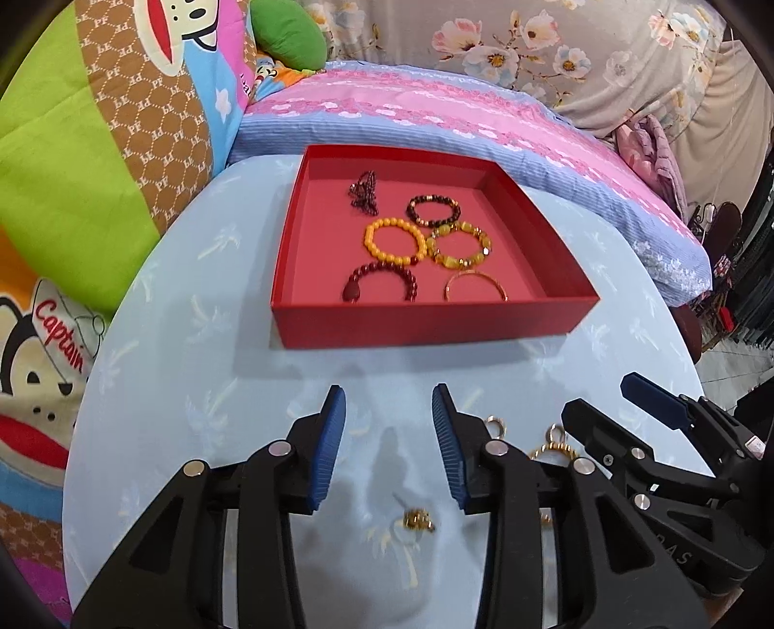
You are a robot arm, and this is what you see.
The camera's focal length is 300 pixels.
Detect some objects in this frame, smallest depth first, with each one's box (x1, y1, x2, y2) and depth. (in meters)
1. gold ring: [403, 508, 436, 533]; 0.140 m
2. dark red bead bracelet: [342, 261, 417, 303]; 0.222 m
3. gold bracelet: [426, 221, 491, 270]; 0.258 m
4. gold bracelet: [364, 218, 427, 266]; 0.260 m
5. dark bead necklace: [349, 171, 378, 216]; 0.310 m
6. red box: [271, 145, 599, 348]; 0.317 m
7. pink blue bedspread: [229, 61, 711, 306]; 0.458 m

